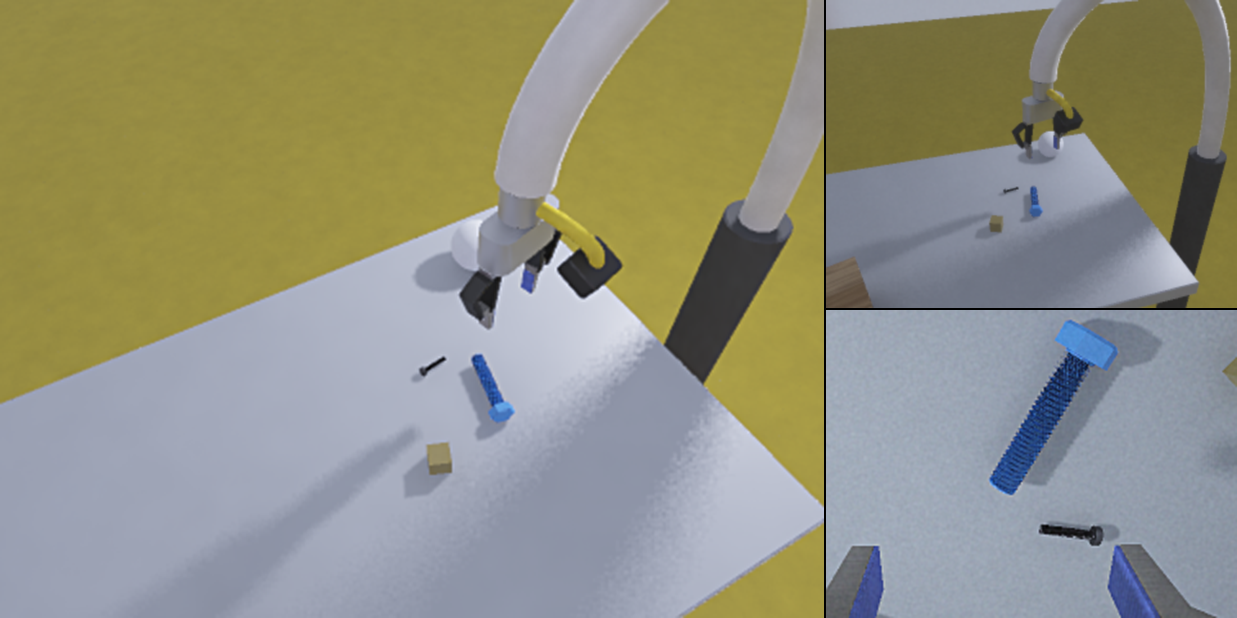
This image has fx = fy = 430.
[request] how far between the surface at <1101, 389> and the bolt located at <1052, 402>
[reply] 33 millimeters
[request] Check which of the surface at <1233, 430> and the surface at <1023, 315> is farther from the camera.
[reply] the surface at <1233, 430>
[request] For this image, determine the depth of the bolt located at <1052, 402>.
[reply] 206 millimeters
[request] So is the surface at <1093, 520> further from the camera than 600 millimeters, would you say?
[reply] no
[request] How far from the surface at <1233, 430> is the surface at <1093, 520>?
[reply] 86 millimeters
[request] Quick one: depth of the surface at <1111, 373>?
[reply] 222 millimeters
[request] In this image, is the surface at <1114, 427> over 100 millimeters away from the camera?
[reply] yes
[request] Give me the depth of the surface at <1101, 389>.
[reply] 225 millimeters
